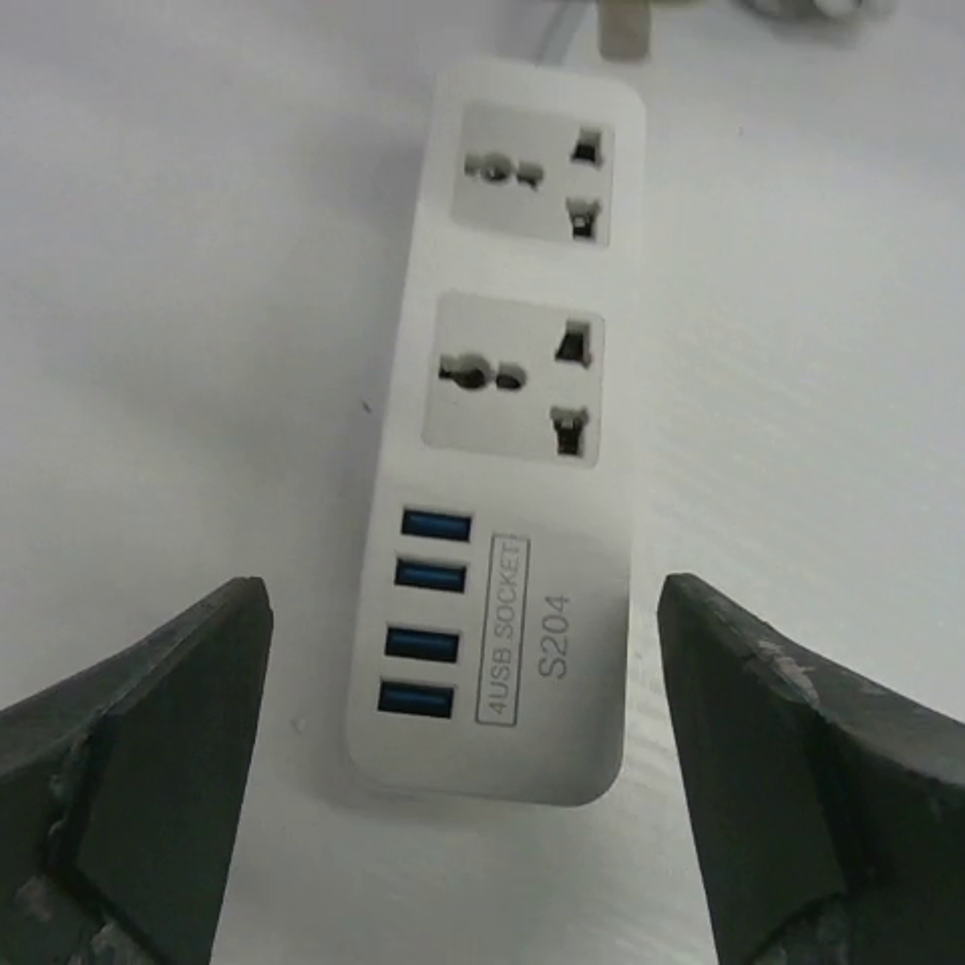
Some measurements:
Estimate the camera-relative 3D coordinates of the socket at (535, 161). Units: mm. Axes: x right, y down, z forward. [13, -70, 187]
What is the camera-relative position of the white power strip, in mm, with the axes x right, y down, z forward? [2, 32, 149]
